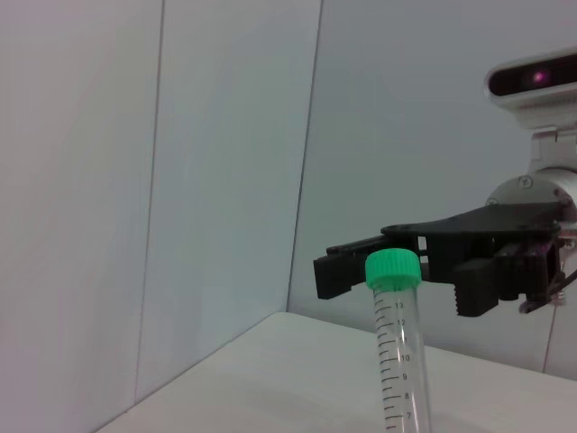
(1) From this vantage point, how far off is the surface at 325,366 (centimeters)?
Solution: 69.8 centimetres from the camera.
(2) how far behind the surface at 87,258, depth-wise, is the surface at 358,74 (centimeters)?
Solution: 38.2 centimetres more distance.
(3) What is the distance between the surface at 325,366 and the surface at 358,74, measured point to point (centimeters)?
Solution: ~43.6 centimetres
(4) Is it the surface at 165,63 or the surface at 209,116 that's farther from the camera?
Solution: The surface at 209,116 is the more distant one.
